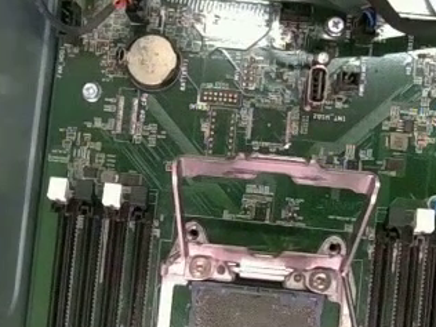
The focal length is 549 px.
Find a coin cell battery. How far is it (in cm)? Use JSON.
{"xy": [153, 57], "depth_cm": 21.7}
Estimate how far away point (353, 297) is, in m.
0.215
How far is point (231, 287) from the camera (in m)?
0.213
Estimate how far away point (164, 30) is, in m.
0.224
